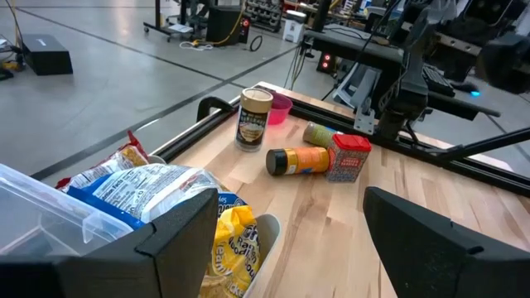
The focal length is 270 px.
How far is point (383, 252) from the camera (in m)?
0.092
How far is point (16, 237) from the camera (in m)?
0.200
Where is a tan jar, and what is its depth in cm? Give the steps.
Location: (254, 117)
Opposite edges: (249, 151), (257, 88)
Apparent span = √((257 − 249)² + (151 − 88)²) = 64 px
Physical span ≈ 12.0 cm
Distance from the camera = focal length × physical span / apparent span = 270 × 12.0 / 64 = 50.6 cm
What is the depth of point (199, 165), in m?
0.464
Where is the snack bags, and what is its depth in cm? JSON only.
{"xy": [153, 194], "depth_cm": 24.2}
